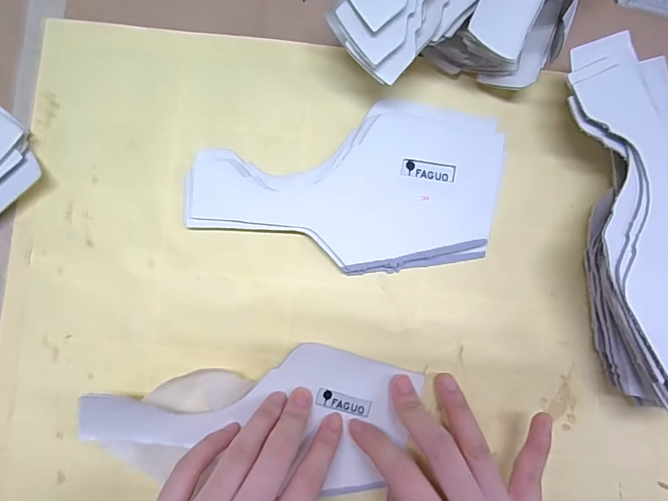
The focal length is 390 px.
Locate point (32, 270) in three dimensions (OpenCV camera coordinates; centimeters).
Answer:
(-19.1, 1.3, 25.0)

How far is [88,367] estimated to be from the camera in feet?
0.80

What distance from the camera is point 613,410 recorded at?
10.09 inches

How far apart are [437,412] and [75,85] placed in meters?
0.32

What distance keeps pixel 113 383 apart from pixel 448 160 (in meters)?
0.25

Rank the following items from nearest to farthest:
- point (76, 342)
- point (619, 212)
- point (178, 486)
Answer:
point (178, 486)
point (619, 212)
point (76, 342)

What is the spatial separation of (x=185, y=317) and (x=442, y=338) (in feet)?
0.54

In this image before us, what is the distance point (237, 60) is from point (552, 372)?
0.947 ft

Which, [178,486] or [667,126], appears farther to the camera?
[667,126]

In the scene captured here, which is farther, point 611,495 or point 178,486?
point 611,495

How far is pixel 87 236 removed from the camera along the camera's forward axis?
0.826 feet

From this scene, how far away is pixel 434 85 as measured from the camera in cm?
26.6

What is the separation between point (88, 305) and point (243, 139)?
0.474 ft

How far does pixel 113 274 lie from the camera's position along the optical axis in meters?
0.25

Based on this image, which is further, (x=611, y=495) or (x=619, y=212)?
(x=611, y=495)

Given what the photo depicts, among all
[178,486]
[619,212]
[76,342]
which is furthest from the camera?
[76,342]

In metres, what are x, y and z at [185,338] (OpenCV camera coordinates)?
(-0.094, 0.056, 0.251)

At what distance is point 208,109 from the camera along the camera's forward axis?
0.836ft

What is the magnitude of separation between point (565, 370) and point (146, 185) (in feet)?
0.98

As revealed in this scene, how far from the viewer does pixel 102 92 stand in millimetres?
256

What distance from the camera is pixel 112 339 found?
0.25 m

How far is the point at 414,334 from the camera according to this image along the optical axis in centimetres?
25.5

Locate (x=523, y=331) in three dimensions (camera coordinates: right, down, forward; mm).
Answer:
(124, 53, 258)
